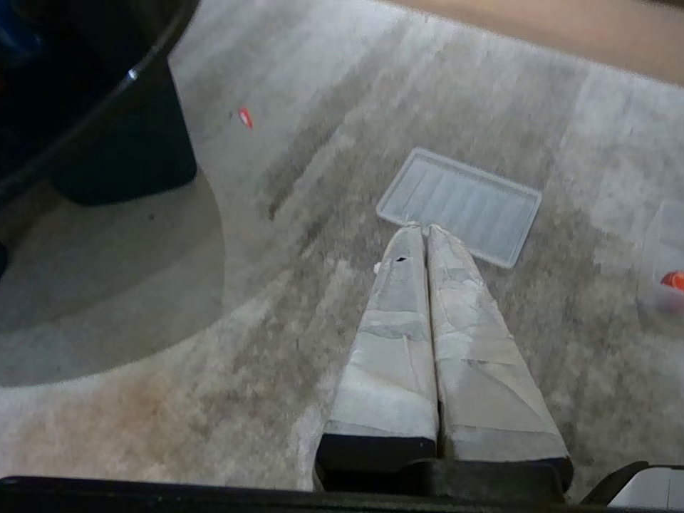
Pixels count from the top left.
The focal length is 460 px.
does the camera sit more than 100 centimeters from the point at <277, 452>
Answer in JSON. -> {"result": false}
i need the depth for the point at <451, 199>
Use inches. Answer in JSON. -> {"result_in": 34.2}
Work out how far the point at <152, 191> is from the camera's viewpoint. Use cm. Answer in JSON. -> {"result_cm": 93.4}
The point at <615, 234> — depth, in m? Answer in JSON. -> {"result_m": 0.803}
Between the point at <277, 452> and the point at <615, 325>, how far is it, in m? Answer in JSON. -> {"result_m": 0.567}
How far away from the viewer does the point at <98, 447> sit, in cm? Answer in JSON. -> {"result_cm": 70.4}
